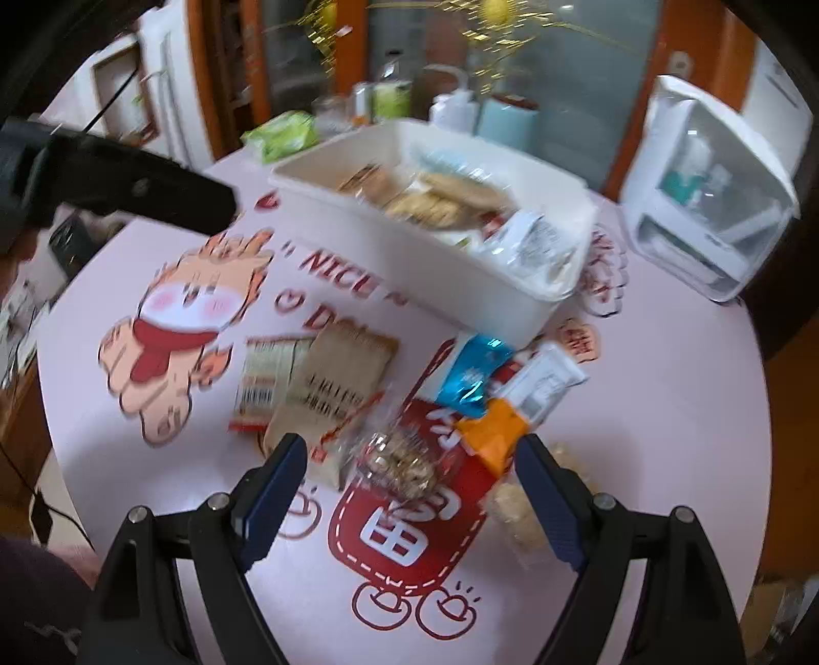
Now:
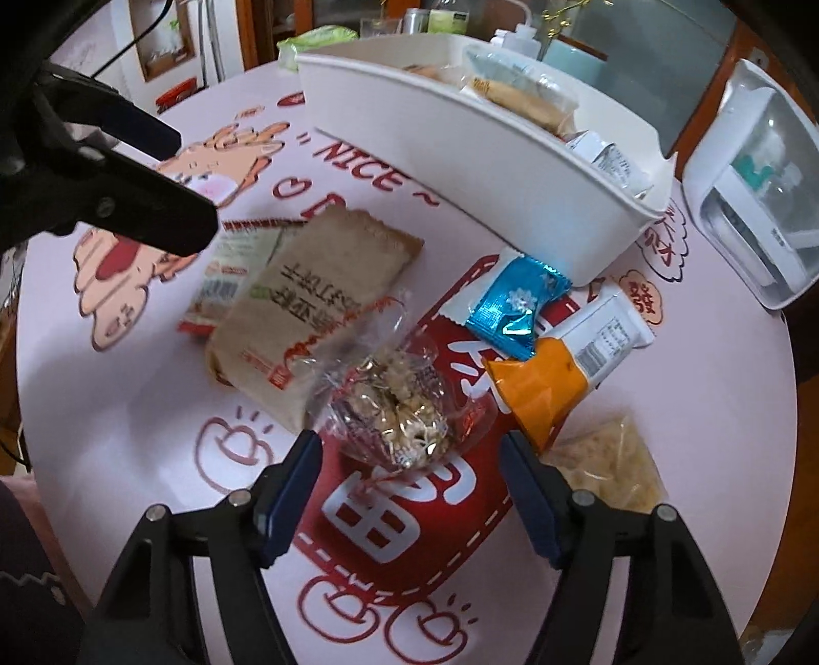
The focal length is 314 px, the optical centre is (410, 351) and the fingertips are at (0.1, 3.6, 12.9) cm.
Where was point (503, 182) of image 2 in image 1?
[450, 286]
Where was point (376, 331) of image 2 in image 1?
[377, 415]
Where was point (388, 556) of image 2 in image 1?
[409, 561]
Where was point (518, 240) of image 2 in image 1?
[469, 322]
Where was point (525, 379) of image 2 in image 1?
[482, 430]
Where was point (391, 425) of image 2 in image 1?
[396, 475]
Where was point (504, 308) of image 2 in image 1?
[461, 384]
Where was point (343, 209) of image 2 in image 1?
[335, 321]
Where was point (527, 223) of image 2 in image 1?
[472, 312]
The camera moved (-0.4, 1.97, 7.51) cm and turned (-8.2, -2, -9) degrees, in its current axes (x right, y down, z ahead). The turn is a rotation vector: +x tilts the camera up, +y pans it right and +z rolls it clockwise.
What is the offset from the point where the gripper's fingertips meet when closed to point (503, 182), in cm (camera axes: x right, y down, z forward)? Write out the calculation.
Match in image 1: (450, 286)
Lens distortion: too large to triangulate
Depth ~ 15.9 cm
Right of the camera ~ 5.5 cm
Down from the camera ~ -9.9 cm
Offset = (right, down, depth) - fingertips = (5.5, -9.9, 15.9) - (0.1, 3.6, 12.9) = (5.4, -13.5, 3.0) cm
Is that point where the fingertips would close? no
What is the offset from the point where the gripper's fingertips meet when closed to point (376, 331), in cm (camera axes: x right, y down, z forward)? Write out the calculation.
Match in image 1: (377, 415)
Lens distortion: too large to triangulate
Depth ~ 14.0 cm
Right of the camera = (x - centre x) * depth / focal length = (376 - 410) * 14.0 / 314 = -1.5 cm
Down from the camera = (y - centre y) * depth / focal length = (331 - 351) * 14.0 / 314 = -0.9 cm
Offset = (right, down, depth) - fingertips = (-1.5, -0.9, 14.0) - (0.1, 3.6, 12.9) = (-1.6, -4.5, 1.1) cm
Is that point where the fingertips would close? no
